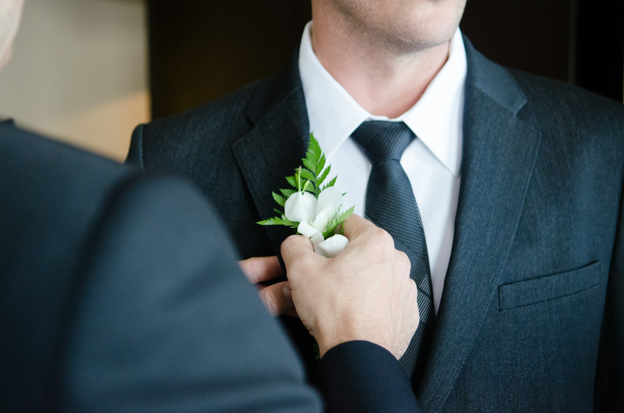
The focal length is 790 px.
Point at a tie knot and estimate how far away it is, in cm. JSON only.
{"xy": [383, 139], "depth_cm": 77.4}
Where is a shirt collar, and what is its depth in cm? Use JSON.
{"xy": [419, 118], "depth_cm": 78.0}
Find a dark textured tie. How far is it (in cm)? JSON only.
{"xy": [400, 221], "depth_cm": 73.9}
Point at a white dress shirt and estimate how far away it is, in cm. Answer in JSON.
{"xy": [416, 159], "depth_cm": 78.6}
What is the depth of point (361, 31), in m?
0.795
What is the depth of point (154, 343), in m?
0.404
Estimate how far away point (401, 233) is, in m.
0.737
